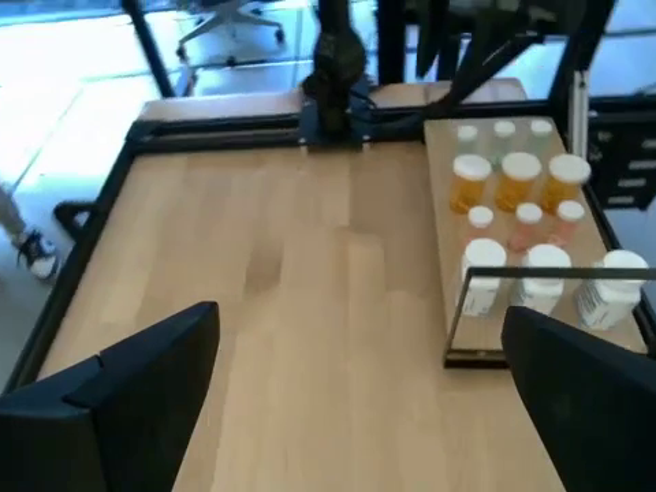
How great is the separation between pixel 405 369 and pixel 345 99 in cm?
44.7

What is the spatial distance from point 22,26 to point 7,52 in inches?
16.29

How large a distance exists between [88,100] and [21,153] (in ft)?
1.666

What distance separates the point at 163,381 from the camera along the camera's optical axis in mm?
78

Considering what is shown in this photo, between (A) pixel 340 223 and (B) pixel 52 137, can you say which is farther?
(B) pixel 52 137

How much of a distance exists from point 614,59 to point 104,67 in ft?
9.548

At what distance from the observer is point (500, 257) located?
43.7 centimetres

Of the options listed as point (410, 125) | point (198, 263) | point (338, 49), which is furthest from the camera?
point (410, 125)

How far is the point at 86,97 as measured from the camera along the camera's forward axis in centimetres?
257.2

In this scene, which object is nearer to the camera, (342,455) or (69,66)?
(342,455)

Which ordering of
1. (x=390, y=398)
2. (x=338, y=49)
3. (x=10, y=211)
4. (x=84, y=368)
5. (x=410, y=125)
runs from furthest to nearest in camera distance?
(x=10, y=211), (x=410, y=125), (x=338, y=49), (x=390, y=398), (x=84, y=368)

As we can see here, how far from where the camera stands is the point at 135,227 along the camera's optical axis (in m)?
0.682

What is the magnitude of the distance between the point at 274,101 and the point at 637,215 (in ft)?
5.073

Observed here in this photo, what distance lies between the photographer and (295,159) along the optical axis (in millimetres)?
758

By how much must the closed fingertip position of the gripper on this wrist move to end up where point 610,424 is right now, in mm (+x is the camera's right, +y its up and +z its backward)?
(38, -9, 37)

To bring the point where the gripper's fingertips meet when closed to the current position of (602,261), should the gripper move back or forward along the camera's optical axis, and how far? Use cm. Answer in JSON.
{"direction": "forward", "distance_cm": 32.2}

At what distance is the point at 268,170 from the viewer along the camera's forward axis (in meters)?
0.745

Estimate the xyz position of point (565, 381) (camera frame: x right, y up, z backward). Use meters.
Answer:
(0.044, -0.026, -0.083)

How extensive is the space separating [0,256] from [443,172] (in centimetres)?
195.5

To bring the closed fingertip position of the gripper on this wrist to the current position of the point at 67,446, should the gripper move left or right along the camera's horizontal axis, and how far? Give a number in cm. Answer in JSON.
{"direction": "left", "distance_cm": 4.1}

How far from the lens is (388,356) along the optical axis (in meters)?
0.517

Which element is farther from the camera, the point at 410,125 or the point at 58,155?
the point at 58,155

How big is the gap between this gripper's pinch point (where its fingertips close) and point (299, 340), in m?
0.441

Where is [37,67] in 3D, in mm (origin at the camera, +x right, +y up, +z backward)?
(-1911, 1172, -2862)

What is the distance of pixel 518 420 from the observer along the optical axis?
1.510ft

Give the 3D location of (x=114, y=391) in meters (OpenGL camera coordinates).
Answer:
(-0.031, -0.021, -0.064)

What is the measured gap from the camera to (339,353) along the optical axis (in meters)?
0.524
